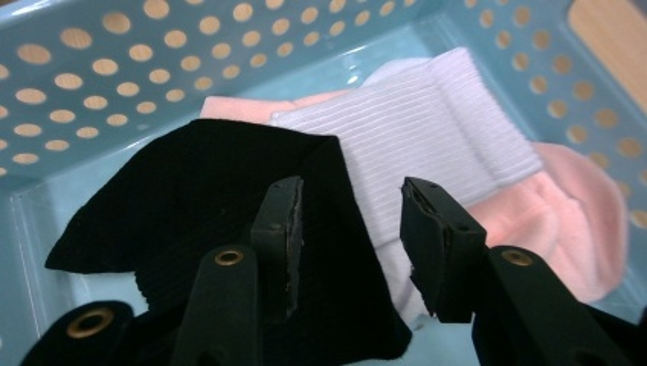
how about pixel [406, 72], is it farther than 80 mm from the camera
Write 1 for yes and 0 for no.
1
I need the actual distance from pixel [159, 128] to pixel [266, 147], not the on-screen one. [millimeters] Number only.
78
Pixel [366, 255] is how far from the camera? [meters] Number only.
0.123
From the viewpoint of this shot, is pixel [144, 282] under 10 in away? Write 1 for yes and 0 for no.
1
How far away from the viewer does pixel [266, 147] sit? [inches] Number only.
5.4
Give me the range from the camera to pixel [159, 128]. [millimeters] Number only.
179
